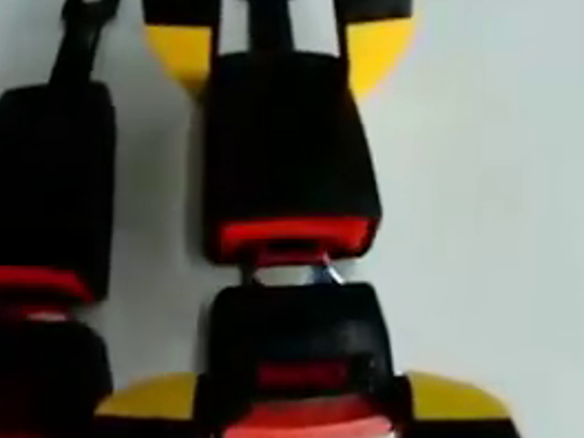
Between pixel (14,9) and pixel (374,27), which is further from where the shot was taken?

Pixel (14,9).

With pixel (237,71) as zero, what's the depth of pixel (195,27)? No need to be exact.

-2 cm.

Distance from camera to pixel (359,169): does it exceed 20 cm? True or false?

False.

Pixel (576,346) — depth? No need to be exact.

15 cm.

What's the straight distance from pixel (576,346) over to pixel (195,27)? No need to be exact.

18 cm.

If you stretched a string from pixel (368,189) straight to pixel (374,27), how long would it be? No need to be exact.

5 cm.

